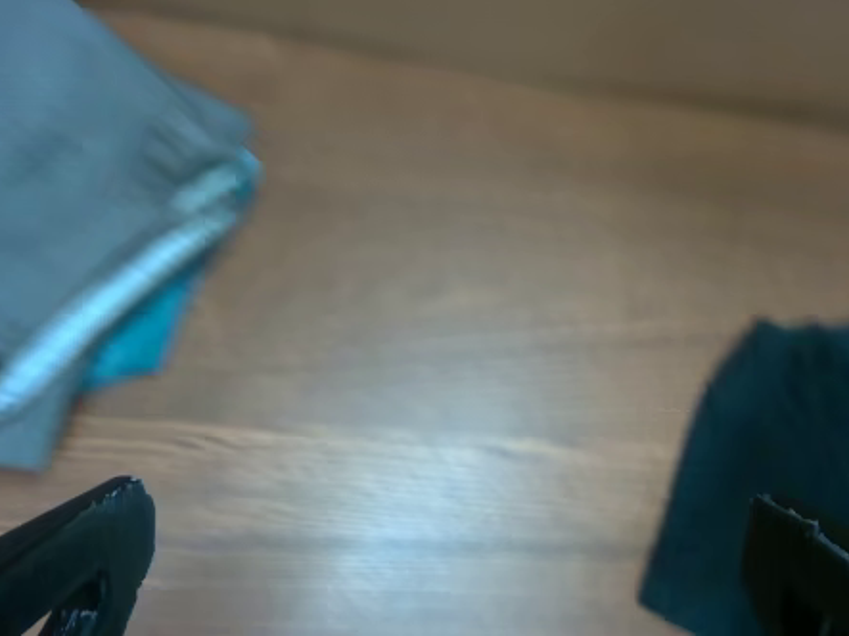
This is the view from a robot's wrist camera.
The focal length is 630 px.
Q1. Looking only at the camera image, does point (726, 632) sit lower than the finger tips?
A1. Yes.

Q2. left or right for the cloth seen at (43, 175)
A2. Left, as far as I can tell.

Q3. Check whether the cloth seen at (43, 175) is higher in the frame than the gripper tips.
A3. Yes.

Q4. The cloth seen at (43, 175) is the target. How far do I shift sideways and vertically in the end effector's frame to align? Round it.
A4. Move the gripper 26 cm left and 3 cm down.

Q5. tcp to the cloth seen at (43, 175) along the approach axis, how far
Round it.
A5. 31 cm or so.

